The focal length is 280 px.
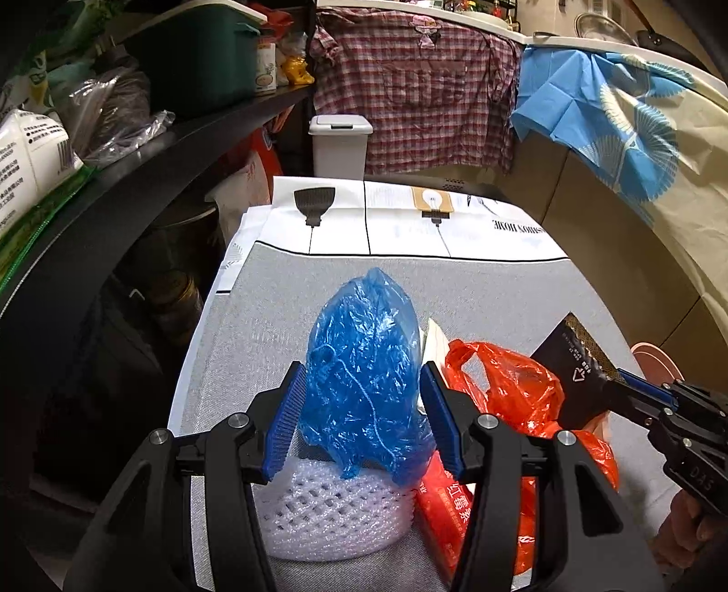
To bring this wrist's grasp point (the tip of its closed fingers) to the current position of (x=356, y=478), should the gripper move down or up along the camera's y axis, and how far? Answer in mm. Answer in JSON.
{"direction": "down", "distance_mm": 49}

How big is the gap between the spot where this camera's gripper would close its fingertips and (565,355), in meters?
0.137

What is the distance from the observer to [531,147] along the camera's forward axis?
2.621ft

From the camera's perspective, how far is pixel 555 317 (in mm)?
258

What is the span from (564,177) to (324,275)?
85.0cm

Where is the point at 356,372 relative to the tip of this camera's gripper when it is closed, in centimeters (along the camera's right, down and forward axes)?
(-0.3, -0.3, -1.7)

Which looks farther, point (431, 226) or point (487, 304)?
point (431, 226)

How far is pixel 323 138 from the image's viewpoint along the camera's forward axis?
0.731 meters

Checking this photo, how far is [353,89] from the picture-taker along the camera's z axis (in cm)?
79.7

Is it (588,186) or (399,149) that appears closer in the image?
(588,186)

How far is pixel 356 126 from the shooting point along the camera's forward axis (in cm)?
72.4

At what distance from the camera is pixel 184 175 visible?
0.567 feet

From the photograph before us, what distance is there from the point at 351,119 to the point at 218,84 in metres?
0.640

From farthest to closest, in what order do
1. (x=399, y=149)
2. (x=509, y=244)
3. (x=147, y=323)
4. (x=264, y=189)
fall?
(x=399, y=149) > (x=264, y=189) > (x=509, y=244) > (x=147, y=323)

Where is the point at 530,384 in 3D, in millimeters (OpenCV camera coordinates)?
(88, 47, 125)

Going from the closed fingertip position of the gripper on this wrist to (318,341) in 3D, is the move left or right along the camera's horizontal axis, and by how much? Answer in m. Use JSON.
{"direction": "left", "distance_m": 0.020}

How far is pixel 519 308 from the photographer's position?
0.876 ft

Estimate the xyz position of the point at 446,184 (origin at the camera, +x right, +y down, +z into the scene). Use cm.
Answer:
(36.3, -49.7, 113.8)

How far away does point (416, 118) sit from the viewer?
880mm

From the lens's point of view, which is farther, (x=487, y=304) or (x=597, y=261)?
(x=597, y=261)

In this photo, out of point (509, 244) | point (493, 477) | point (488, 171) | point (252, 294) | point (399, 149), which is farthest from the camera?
point (488, 171)

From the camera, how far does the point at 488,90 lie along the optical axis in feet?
2.528

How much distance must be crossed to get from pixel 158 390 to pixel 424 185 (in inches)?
46.15

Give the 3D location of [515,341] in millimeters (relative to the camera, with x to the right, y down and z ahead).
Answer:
(143, 42, 237)

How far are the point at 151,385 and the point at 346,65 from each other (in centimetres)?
104.3

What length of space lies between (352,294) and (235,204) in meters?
0.364

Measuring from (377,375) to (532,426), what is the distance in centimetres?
8.7
